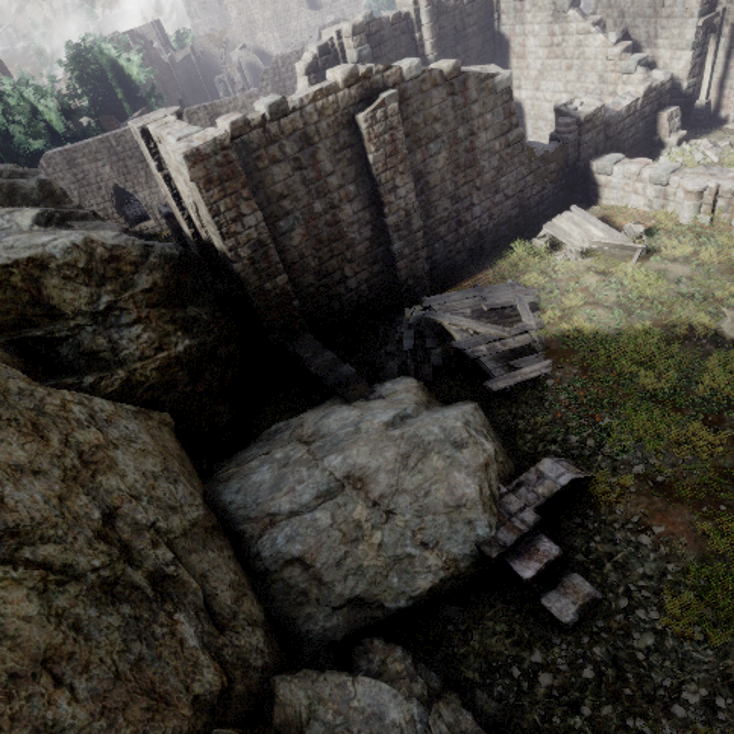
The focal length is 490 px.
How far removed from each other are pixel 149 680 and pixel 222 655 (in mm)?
1205

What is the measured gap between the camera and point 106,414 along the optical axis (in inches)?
383

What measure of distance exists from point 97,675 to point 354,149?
13.8m

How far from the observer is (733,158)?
1995 cm

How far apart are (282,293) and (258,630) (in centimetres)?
985

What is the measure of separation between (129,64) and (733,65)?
5104cm

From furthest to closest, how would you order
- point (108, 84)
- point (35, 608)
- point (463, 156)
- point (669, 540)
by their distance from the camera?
1. point (108, 84)
2. point (463, 156)
3. point (669, 540)
4. point (35, 608)

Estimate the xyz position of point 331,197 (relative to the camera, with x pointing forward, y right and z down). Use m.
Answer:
(14.96, -1.05, -5.07)

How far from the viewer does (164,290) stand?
12.9 metres

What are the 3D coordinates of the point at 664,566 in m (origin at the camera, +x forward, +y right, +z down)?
(8.40, 5.36, 3.59)

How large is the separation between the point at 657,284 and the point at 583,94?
948cm

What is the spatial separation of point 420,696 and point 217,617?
11.2 ft

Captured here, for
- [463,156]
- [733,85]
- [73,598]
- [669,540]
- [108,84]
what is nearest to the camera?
[73,598]

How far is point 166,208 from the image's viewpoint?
70.6 feet

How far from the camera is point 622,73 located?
71.2 feet

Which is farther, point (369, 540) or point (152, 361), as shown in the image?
point (152, 361)

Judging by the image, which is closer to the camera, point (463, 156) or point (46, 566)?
point (46, 566)

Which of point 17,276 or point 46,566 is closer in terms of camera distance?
point 46,566

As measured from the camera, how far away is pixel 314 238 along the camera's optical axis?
50.2 ft

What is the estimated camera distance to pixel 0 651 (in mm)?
5318

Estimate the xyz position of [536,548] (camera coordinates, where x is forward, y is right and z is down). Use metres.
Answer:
(8.61, 3.09, 3.31)

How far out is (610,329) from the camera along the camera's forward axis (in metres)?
13.8

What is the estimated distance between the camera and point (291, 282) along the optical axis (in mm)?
15582
